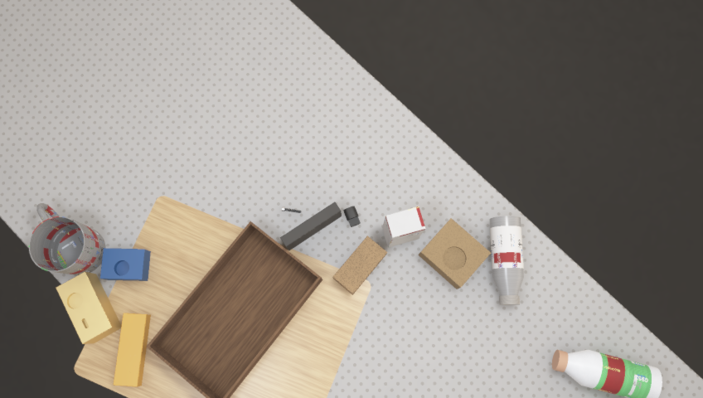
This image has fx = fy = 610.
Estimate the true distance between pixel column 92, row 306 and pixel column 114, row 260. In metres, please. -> 0.073
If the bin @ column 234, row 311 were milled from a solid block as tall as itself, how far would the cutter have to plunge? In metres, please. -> 0.046
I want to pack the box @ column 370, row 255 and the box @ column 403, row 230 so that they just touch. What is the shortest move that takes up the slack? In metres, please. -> 0.010
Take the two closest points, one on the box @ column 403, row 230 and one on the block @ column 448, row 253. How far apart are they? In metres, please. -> 0.016
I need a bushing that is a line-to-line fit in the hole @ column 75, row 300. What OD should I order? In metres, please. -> 0.024
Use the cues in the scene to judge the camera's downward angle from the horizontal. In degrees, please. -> 78
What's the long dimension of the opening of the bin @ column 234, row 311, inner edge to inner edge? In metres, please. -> 0.226
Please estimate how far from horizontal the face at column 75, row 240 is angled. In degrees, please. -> 0
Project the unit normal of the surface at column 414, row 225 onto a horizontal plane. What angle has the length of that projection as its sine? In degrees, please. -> 0
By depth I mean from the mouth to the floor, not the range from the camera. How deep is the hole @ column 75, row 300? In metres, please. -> 0.006
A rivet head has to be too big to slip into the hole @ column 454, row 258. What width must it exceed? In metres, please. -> 0.035
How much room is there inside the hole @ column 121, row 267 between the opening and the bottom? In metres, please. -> 0.009
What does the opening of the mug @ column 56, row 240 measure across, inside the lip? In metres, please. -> 0.078
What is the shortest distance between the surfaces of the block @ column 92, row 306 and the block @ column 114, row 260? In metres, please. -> 0.011
